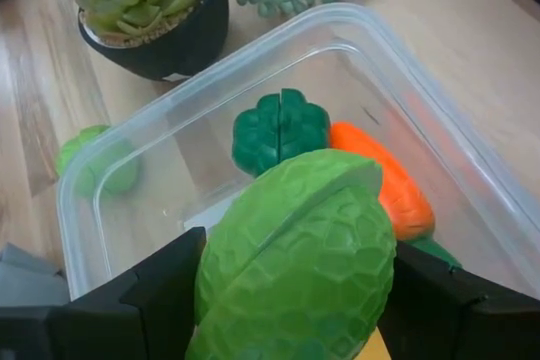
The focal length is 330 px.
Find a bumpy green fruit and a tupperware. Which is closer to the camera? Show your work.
Bumpy green fruit: pixel (293, 254), depth ~ 6.5 cm
Tupperware: pixel (118, 180), depth ~ 21.6 cm
Compare the depths: 6.5 < 21.6
Closer: bumpy green fruit
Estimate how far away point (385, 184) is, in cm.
14.3
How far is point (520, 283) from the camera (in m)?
0.148
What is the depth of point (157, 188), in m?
0.226
